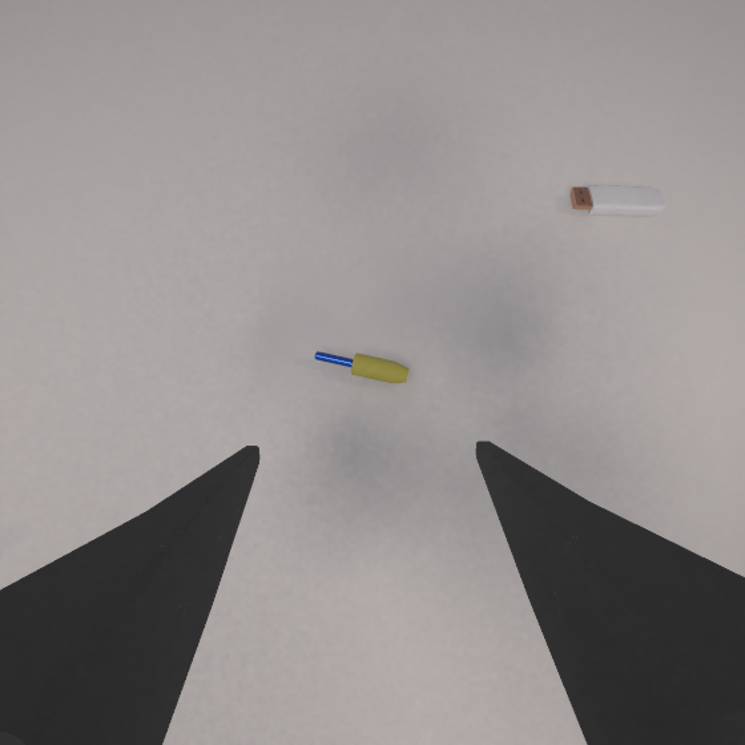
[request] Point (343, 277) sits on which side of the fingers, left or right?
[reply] left
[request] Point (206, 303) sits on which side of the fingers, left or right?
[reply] left
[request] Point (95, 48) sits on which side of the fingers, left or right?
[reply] left
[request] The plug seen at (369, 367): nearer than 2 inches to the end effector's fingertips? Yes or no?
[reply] no
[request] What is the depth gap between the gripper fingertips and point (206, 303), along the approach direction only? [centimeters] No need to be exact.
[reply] roughly 11 centimeters
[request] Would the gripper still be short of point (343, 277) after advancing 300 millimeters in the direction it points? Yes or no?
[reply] no
